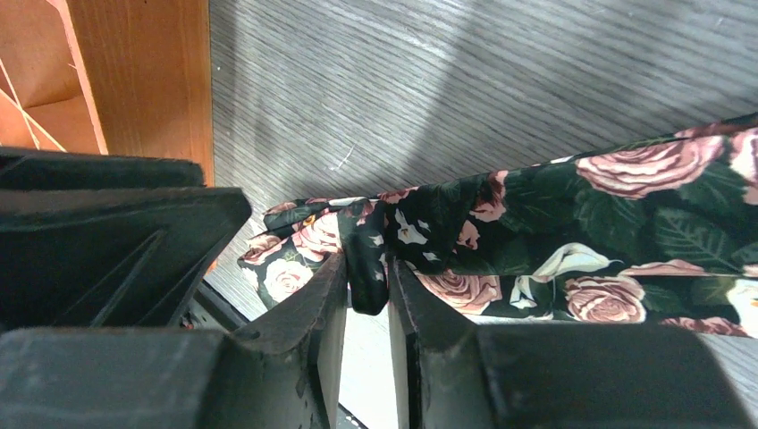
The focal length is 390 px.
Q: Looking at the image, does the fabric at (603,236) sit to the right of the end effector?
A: yep
